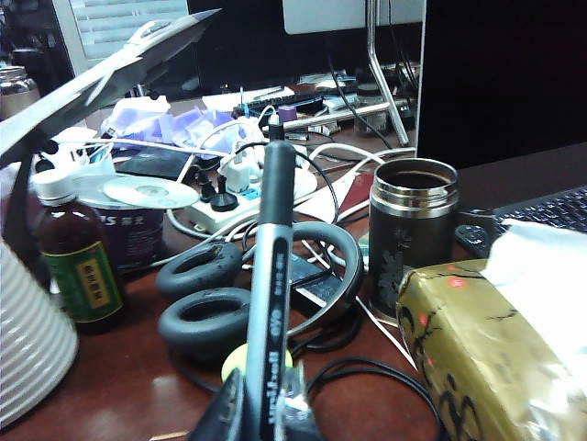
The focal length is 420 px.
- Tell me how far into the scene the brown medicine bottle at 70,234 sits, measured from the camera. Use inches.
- Around 15.8 inches.
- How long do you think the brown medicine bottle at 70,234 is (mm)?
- It's about 177 millimetres long.
